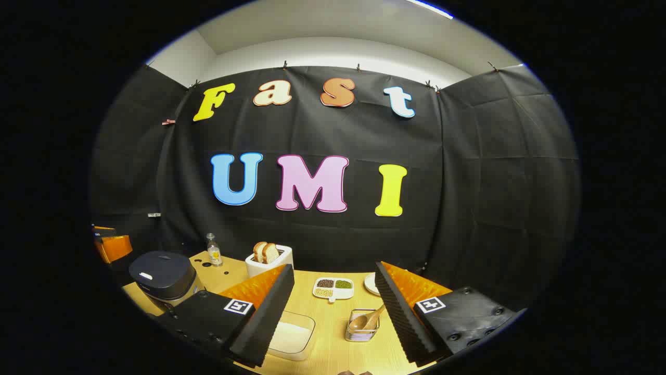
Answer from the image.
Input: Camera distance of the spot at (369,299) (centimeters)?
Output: 48.7 cm
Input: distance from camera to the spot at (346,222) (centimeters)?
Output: 85.3 cm
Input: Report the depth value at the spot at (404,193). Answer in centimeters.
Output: 89.6 cm
